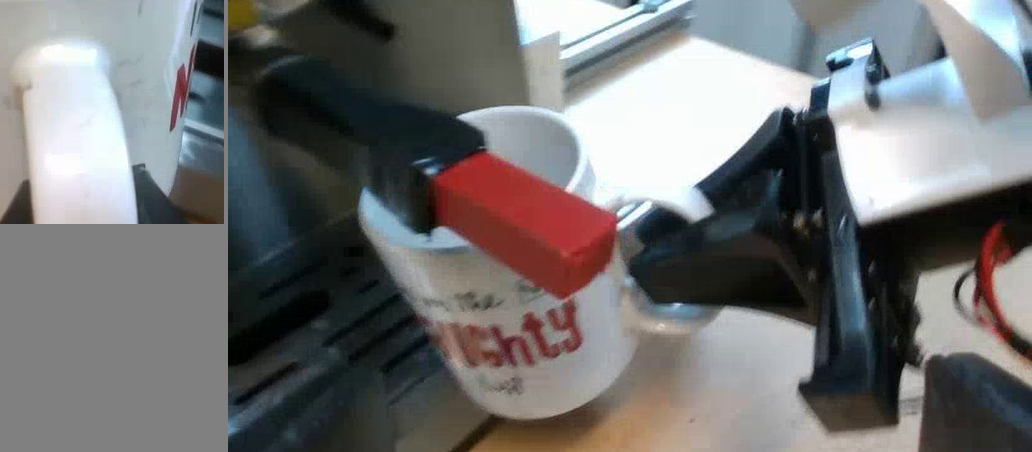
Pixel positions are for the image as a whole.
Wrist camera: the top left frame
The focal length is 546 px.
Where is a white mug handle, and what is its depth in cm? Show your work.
Position in the image: (79, 171)
Edges: (30, 178), (130, 165)
Apparent size = √((130 − 30)² + (178 − 165)²) = 101 px
True size ≈ 1.7 cm
Depth = focal length × true size ÷ apparent size = 546 × 1.7 ÷ 101 = 9.2 cm
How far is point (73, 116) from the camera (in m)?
0.094
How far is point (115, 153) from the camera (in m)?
0.091
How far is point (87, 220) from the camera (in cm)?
8.4
